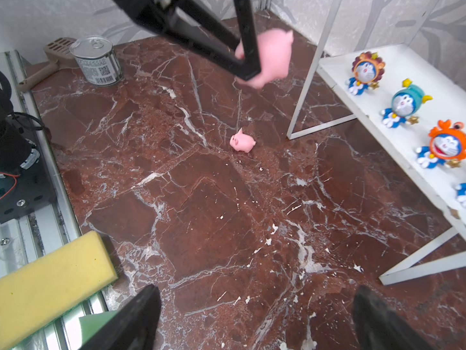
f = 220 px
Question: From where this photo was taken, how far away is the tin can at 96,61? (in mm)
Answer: Looks like 435 millimeters.

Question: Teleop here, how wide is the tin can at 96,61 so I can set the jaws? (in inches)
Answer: The tin can at 96,61: about 2.8 inches.

